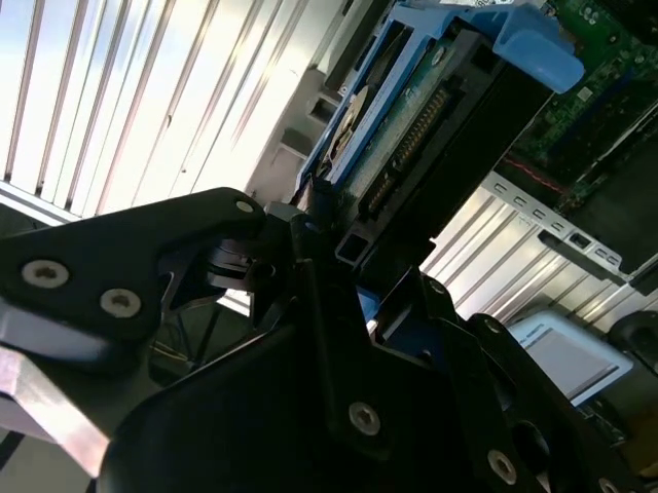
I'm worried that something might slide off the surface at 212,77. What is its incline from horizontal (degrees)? About 0 deg
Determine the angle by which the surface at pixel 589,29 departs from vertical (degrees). About 89 deg
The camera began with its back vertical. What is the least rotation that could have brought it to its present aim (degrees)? About 58 deg
